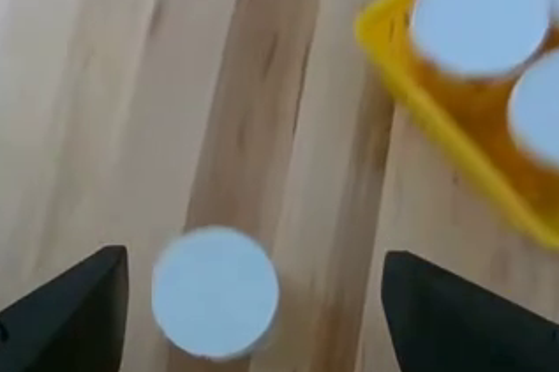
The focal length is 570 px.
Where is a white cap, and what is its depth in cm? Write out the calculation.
Location: (214, 270)
Edges: (215, 228), (215, 358)
Apparent span = 358 - 228 = 130 px
True span ~ 4.5 cm
Distance = focal length * true span / apparent span = 570 * 4.5 / 130 = 19.7 cm
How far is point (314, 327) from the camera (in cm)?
25.0
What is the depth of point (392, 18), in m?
0.223
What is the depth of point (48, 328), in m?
0.071
